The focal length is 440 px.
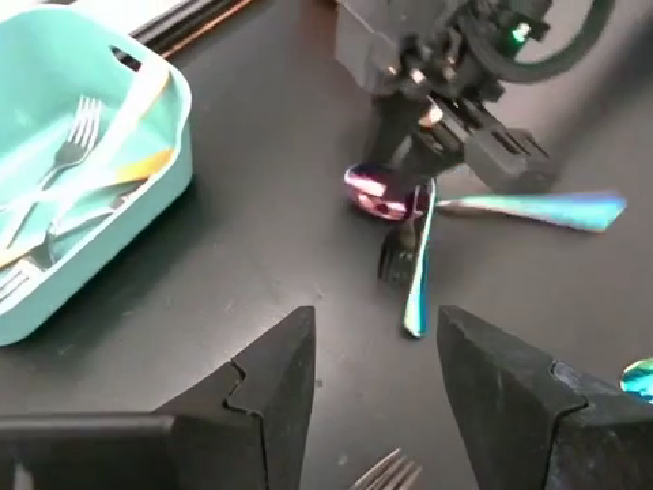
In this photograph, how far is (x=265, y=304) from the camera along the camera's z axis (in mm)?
297

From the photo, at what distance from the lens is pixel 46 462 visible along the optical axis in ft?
0.118

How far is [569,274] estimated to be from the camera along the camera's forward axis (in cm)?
31.9

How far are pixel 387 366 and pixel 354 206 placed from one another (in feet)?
0.397

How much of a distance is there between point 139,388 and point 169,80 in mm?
192

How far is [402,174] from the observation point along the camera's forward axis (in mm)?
307

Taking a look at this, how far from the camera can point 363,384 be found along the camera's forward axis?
0.277 m

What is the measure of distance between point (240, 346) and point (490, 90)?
0.712 ft

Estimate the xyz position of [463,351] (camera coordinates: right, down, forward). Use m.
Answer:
(0.028, 0.021, 0.088)

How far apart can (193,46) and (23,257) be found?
0.758ft

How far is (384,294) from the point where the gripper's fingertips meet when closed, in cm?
19.7

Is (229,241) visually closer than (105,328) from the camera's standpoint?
No

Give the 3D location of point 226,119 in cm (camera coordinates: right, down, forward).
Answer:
(-8.2, -10.3, 36.5)

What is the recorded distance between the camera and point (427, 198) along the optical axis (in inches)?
12.10

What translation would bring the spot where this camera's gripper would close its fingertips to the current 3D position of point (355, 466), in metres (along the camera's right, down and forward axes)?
(0.004, 0.110, 0.147)

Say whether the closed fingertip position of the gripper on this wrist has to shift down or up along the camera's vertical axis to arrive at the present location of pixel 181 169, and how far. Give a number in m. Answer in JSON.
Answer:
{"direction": "up", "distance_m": 0.071}

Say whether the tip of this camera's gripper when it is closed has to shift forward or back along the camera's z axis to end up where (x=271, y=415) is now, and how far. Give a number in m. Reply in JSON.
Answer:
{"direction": "back", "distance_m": 0.047}

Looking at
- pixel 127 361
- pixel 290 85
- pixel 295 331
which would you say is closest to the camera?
pixel 295 331

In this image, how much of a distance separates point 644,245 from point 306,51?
1.072 feet

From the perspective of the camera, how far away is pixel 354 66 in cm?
24.2

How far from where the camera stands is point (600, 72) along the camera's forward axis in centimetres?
41.5

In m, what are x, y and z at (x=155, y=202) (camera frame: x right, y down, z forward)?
(-0.111, -0.028, 0.290)

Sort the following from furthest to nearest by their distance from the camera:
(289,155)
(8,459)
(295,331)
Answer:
(289,155), (295,331), (8,459)

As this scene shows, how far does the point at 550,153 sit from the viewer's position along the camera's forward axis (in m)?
0.368

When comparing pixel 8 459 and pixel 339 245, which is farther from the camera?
pixel 339 245

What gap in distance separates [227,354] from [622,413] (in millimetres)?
251

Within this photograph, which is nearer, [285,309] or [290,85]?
[285,309]
